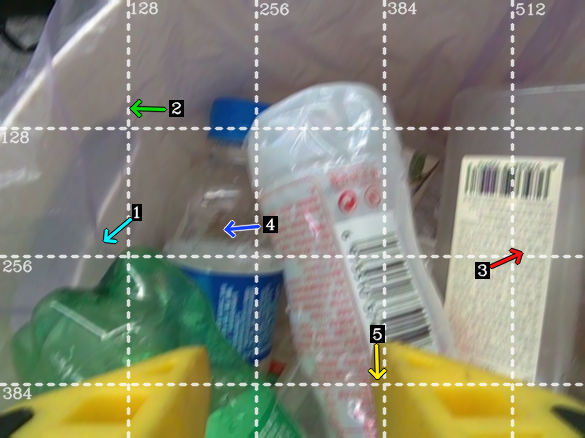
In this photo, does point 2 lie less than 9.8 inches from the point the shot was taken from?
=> Yes.
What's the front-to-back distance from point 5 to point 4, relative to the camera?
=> Point 4 is 3.3 inches farther back.
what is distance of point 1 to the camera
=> The depth is 6.5 inches.
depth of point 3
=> About 5.6 inches.
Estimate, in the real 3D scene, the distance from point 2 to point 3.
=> About 5.6 inches apart.
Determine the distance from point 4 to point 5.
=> approx 4.0 inches
